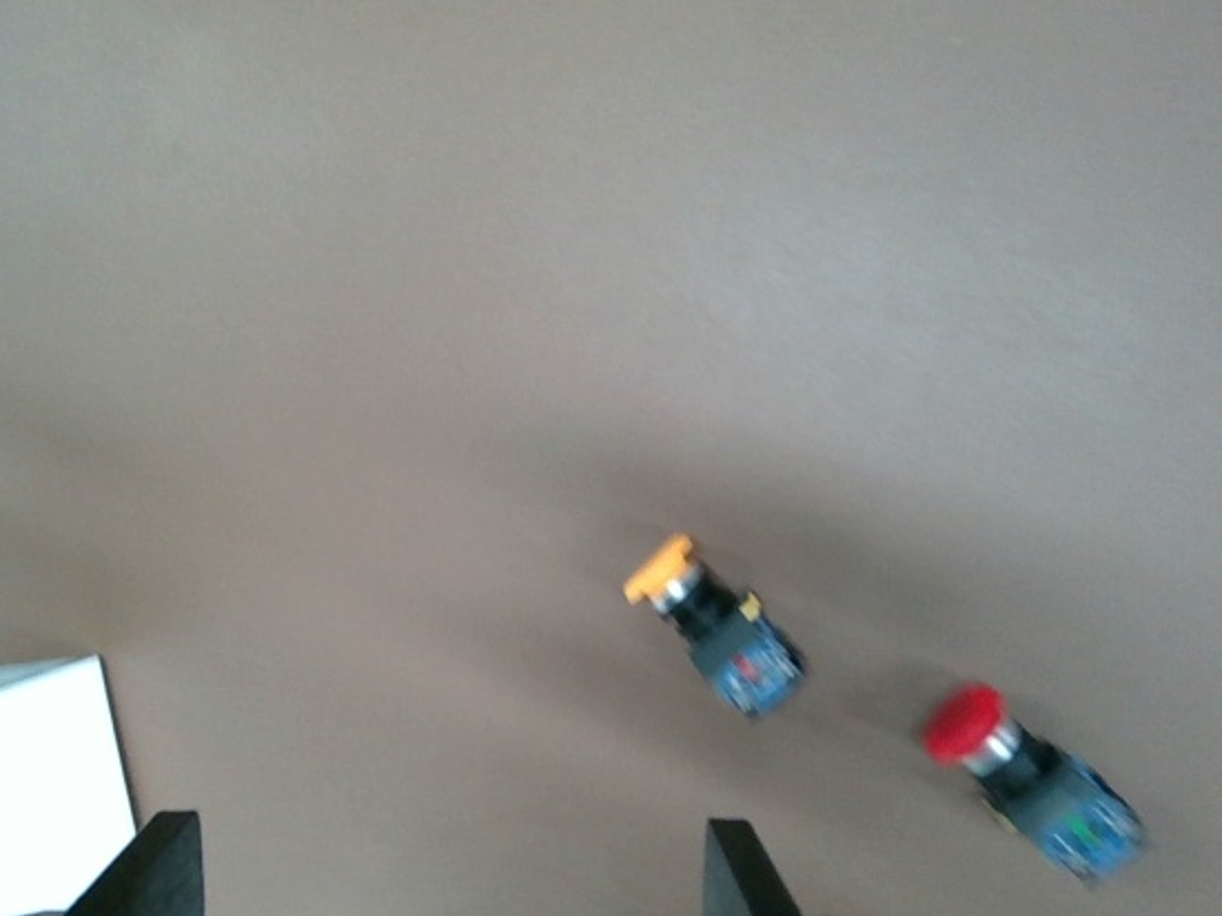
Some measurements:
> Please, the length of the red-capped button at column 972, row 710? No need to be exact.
At its longest, the red-capped button at column 972, row 710 measures roughly 38 millimetres.
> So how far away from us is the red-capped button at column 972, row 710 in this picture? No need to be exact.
The red-capped button at column 972, row 710 sits 352 millimetres from the camera.
